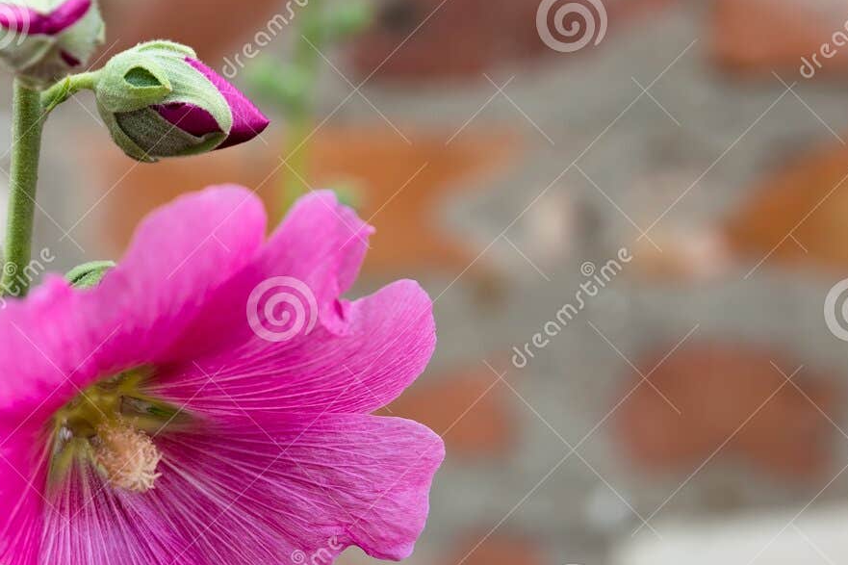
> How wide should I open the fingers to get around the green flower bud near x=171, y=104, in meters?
about 0.018 meters
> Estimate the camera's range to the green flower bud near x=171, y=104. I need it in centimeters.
about 29.9 centimeters
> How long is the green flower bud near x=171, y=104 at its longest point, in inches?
about 1.0 inches
